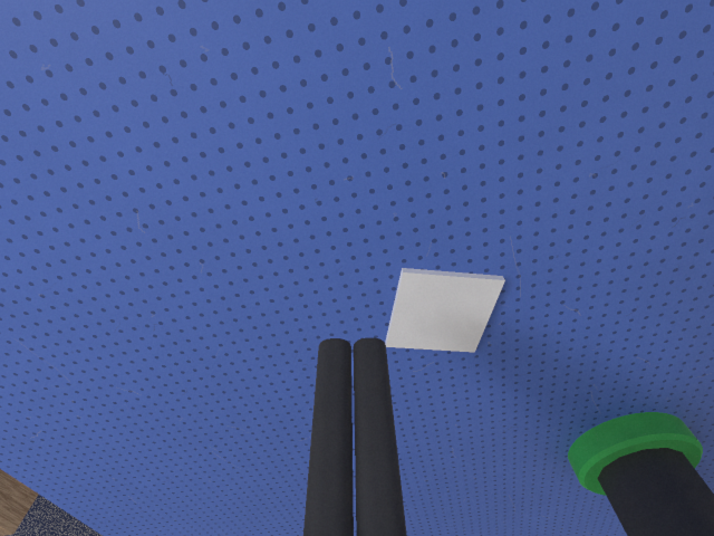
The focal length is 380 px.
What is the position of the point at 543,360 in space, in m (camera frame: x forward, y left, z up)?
(0.244, -0.121, -0.060)

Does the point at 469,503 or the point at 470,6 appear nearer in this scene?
the point at 470,6

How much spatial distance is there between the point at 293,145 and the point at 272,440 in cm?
22.7

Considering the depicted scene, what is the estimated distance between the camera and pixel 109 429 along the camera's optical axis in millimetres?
274

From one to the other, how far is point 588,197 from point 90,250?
244 mm

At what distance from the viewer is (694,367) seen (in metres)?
0.25

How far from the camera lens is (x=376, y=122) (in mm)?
156

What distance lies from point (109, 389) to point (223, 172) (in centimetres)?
18.0

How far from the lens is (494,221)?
185mm

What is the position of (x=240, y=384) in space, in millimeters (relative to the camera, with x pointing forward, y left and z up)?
(249, 77, -77)

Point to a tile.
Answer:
(442, 309)

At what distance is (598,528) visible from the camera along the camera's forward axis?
40.0 centimetres

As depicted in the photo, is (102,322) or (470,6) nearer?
(470,6)

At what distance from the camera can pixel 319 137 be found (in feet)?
0.52

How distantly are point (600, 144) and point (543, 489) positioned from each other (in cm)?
32.2

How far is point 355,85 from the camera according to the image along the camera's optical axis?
148 mm

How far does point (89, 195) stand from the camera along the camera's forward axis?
0.561ft

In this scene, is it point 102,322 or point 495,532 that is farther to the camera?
point 495,532
